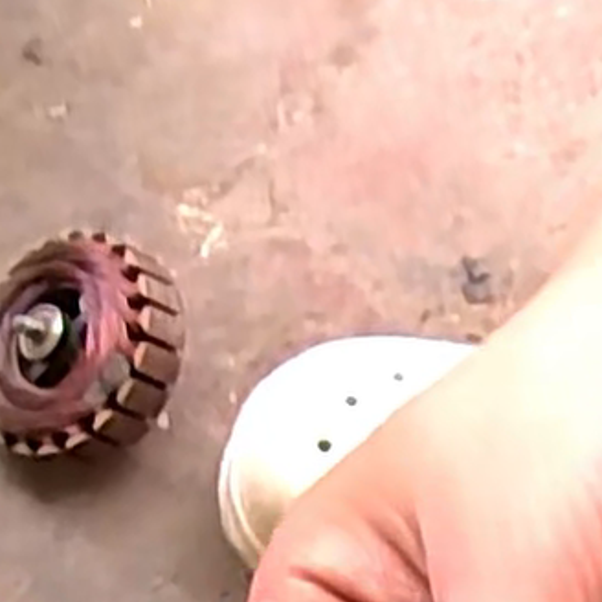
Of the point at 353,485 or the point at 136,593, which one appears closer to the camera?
the point at 353,485

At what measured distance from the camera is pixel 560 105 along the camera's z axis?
0.658 meters

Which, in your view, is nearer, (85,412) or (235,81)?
(85,412)

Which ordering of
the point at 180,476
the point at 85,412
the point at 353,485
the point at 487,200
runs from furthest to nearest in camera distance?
1. the point at 487,200
2. the point at 180,476
3. the point at 85,412
4. the point at 353,485

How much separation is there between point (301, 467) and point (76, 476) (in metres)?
0.122

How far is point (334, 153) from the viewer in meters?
0.639

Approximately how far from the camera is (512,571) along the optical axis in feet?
0.688

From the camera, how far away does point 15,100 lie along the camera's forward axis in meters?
0.644

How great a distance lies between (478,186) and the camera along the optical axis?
0.628m

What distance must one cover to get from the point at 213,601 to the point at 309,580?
284 mm

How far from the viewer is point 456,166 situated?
2.092ft

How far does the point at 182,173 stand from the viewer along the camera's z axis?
61.9 cm

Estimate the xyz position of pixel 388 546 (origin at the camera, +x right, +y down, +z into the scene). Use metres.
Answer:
(0.014, 0.041, 0.229)

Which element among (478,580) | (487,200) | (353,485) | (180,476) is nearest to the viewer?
(478,580)

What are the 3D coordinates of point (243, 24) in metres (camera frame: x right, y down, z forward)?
(-0.030, -0.143, 0.681)

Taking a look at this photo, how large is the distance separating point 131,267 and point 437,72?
23.8 centimetres

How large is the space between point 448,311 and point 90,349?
173 millimetres

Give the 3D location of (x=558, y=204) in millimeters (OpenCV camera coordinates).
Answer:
(120, -45, 626)

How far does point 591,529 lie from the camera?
0.212 meters

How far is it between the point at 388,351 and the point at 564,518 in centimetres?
27.6

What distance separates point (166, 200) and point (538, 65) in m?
0.206

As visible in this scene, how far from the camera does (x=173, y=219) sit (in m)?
0.606
